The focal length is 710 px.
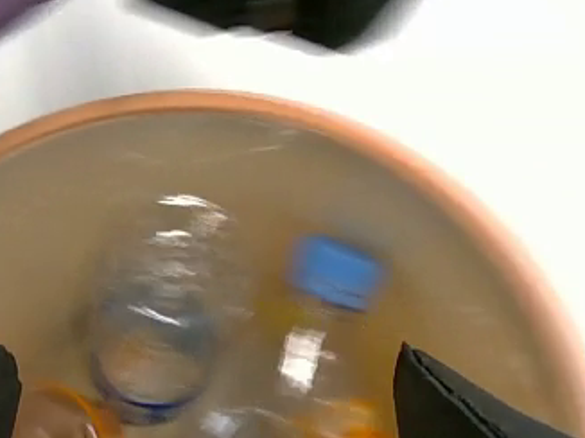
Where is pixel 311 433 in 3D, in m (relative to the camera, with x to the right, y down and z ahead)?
(0.008, 0.096, 0.309)

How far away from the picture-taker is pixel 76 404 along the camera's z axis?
0.30 meters

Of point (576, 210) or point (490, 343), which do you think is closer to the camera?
point (490, 343)

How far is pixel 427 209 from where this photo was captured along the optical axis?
23.2 cm

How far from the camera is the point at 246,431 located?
307 mm

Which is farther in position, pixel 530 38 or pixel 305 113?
pixel 530 38

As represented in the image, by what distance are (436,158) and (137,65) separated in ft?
0.74

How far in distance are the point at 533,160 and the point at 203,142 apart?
0.32 meters

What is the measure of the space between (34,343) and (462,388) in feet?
0.72

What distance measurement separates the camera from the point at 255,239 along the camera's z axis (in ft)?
0.95

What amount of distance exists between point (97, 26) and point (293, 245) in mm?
327

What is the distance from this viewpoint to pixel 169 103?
0.23m

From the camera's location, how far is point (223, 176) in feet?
0.84

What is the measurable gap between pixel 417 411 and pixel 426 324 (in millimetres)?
151

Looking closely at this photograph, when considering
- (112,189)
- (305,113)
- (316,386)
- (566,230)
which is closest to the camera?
(305,113)

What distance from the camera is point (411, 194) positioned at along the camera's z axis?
23.3 cm

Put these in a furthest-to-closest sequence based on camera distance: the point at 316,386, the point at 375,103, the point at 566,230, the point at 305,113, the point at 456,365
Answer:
1. the point at 375,103
2. the point at 566,230
3. the point at 316,386
4. the point at 456,365
5. the point at 305,113

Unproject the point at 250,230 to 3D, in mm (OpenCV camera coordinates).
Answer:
(-17, 5, 285)

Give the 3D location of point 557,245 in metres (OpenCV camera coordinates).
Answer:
(0.172, 0.018, 0.473)

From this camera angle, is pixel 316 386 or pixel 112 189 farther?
pixel 316 386

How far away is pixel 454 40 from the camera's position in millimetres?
532

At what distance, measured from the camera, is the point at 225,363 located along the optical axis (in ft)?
1.03

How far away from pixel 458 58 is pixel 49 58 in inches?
11.83
